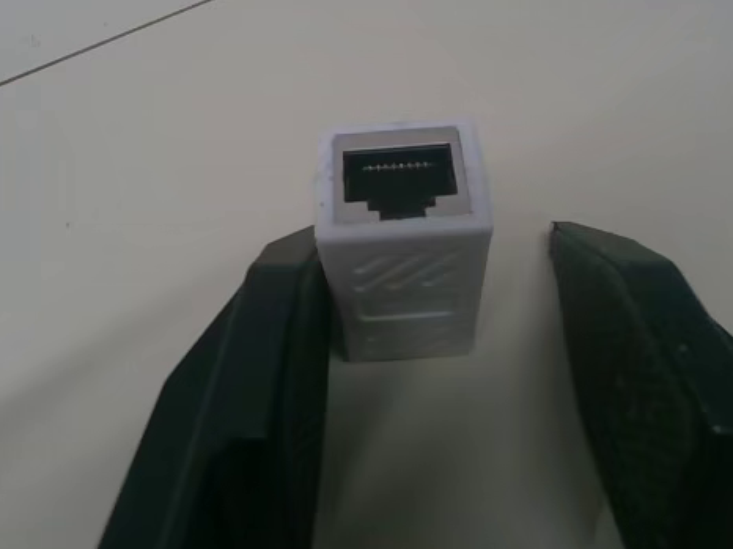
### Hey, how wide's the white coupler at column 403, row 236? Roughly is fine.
The white coupler at column 403, row 236 measures 2 centimeters across.

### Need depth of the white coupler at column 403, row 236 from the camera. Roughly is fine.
The depth of the white coupler at column 403, row 236 is 7 centimeters.

